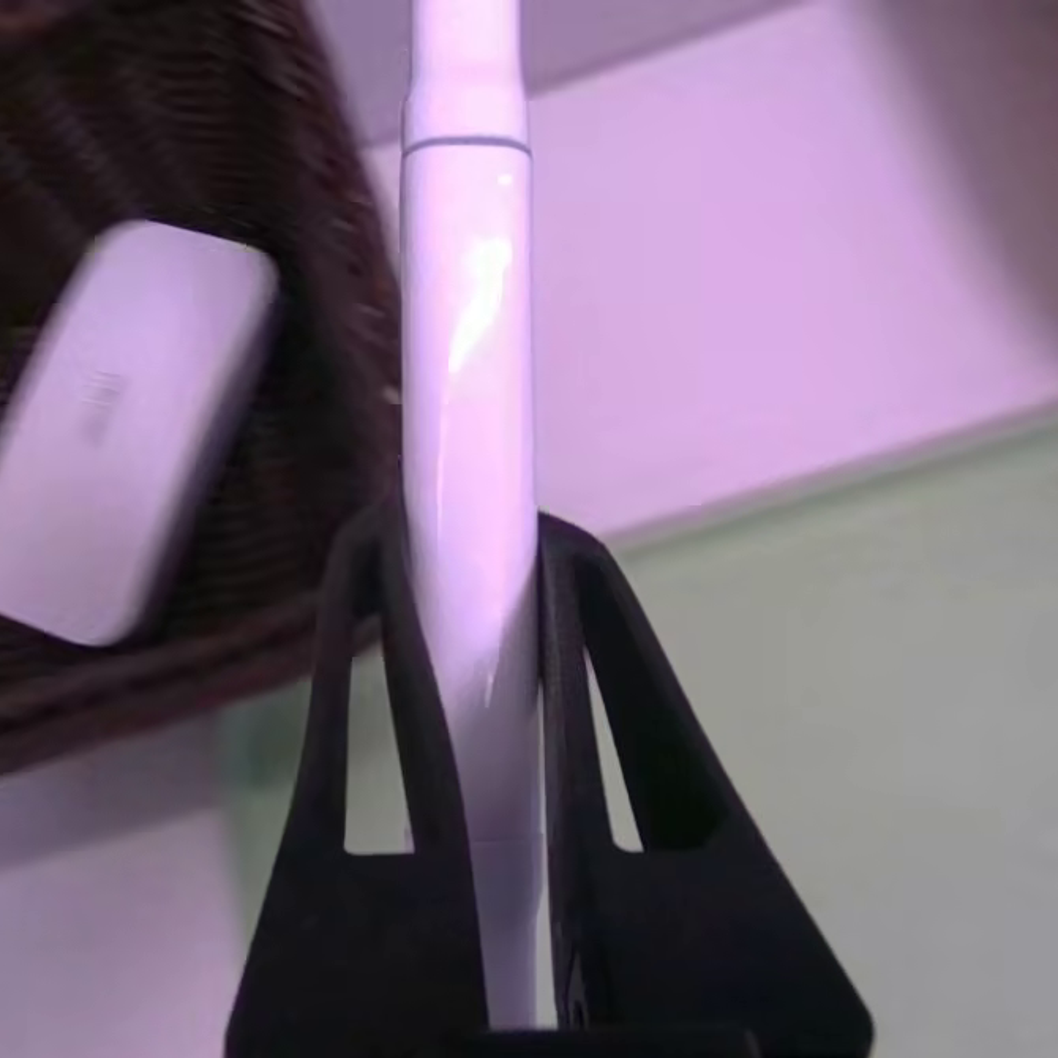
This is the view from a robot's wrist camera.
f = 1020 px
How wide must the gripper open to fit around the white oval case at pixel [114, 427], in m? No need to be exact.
About 0.07 meters.
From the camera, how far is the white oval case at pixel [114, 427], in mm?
About 300 millimeters.
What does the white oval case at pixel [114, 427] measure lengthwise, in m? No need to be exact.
About 0.13 meters.
